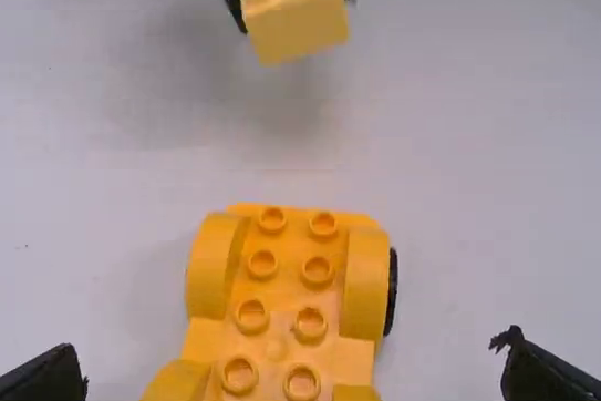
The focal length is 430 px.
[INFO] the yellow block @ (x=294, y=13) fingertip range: 0.106 m
